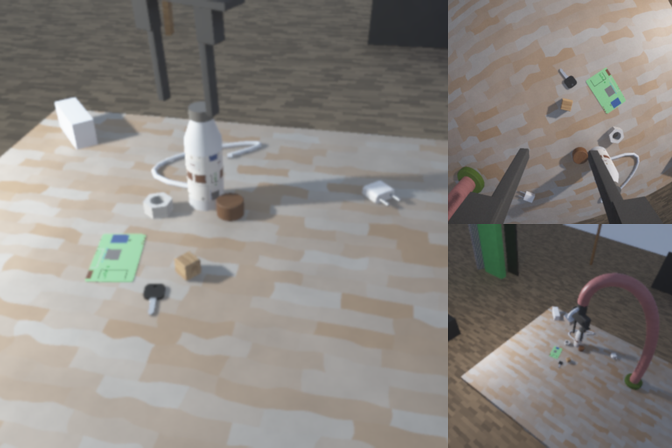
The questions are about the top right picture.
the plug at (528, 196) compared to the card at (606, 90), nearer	the card
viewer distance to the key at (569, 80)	303 millimetres
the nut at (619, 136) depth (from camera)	323 millimetres
